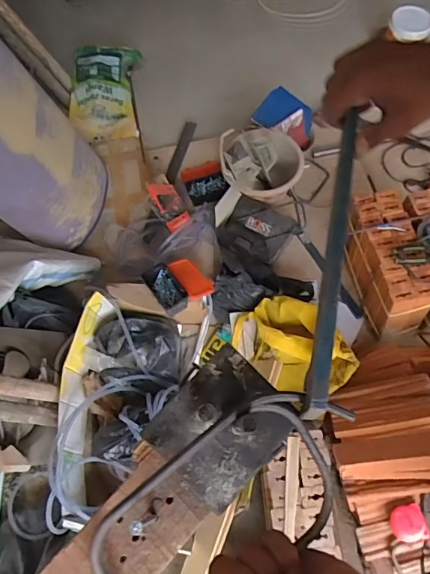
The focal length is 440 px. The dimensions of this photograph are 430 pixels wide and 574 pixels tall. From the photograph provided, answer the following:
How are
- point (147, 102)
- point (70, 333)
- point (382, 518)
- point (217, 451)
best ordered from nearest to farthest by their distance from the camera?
point (217, 451) → point (382, 518) → point (70, 333) → point (147, 102)

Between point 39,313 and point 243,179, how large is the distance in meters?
0.73

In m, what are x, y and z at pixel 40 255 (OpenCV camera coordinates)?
(-0.517, -0.092, 1.303)

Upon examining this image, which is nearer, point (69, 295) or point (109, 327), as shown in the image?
point (109, 327)

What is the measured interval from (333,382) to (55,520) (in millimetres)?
701

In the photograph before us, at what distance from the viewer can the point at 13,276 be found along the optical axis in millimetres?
1108

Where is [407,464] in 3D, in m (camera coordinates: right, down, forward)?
(0.388, 0.358, 0.883)

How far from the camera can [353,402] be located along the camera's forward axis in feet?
3.28

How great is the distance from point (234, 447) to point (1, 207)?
3.654 ft

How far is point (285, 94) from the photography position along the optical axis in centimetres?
145.0

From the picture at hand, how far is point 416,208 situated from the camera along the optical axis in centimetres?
121.1

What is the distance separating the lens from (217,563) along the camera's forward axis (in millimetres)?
311

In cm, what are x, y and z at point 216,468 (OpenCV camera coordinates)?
(0.1, 12.7, 30.6)

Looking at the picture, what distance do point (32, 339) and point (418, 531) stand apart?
101.9cm

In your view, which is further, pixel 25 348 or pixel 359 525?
pixel 25 348

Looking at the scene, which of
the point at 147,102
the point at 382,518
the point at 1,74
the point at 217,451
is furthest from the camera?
the point at 147,102

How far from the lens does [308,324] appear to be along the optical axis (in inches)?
47.16

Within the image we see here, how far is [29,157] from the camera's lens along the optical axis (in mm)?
1178

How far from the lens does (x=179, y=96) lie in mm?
1975

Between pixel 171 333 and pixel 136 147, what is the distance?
0.77 m

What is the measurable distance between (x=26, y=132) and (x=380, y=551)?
131.3 centimetres

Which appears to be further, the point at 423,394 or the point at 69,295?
the point at 69,295

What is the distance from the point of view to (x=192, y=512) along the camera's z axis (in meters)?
0.30
